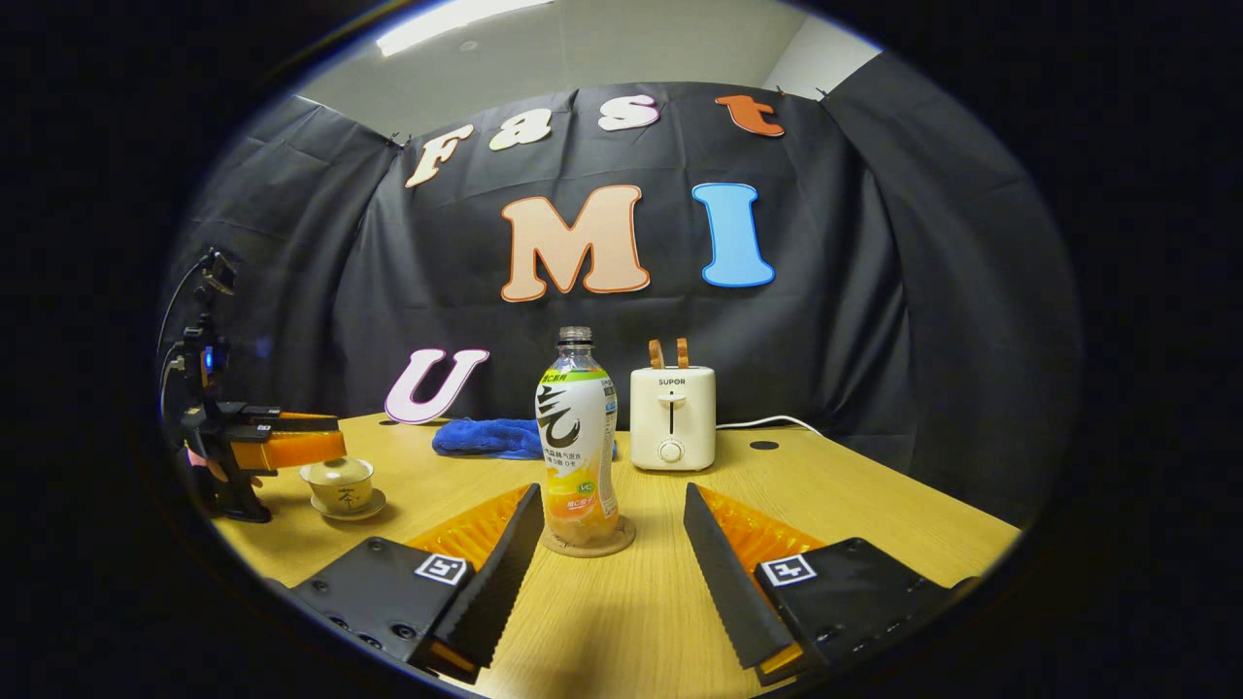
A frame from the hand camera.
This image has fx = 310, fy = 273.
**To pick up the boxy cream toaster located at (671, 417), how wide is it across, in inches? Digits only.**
4.9

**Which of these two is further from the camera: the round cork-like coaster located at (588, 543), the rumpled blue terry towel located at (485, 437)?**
rumpled blue terry towel

